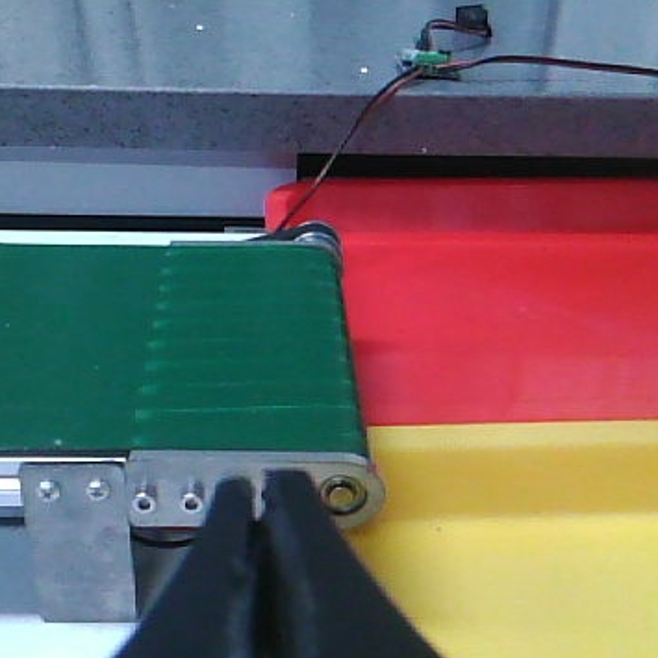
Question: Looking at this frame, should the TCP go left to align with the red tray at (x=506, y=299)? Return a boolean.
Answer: False

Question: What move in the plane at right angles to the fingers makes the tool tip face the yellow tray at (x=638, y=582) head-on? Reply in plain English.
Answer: The horizontal and vertical correction to target the yellow tray at (x=638, y=582) is 13.3 cm right and 14.2 cm down.

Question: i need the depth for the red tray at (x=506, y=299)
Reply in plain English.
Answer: From where the picture was taken, the red tray at (x=506, y=299) is about 52.0 cm away.

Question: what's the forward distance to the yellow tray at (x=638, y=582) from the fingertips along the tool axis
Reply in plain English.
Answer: Counting only the direction the gripper points, the yellow tray at (x=638, y=582) is ahead of the jaw tips by 17.7 cm.

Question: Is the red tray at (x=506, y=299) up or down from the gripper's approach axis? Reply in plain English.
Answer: In the gripper frame, the vertical direction toward the red tray at (x=506, y=299) is down.

